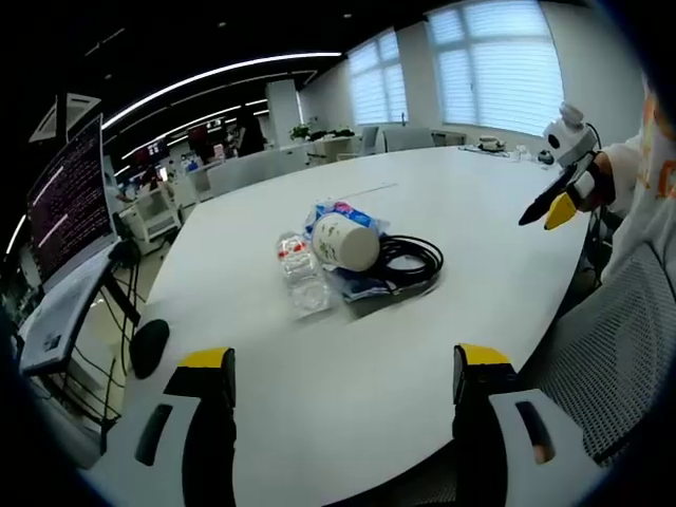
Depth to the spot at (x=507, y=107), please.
155.2 cm
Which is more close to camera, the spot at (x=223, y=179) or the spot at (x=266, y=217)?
The spot at (x=266, y=217)
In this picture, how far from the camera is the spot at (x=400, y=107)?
301.4 cm
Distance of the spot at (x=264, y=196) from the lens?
78.1 cm
